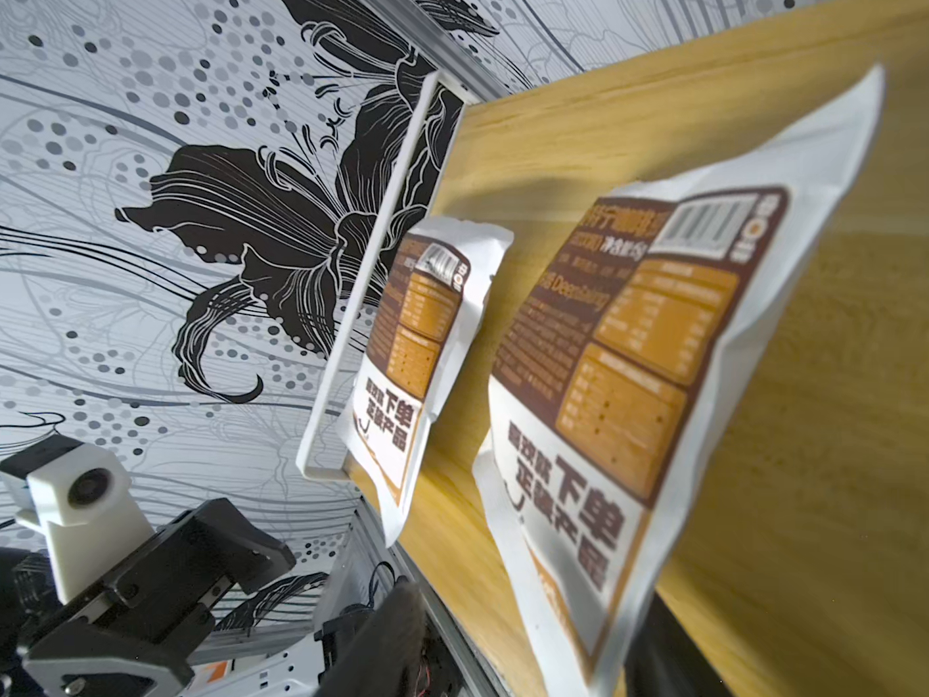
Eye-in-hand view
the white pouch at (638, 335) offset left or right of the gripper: right: 2.2cm
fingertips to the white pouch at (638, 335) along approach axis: 1.5cm
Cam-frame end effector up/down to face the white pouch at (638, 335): up
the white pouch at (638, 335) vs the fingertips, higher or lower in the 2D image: higher
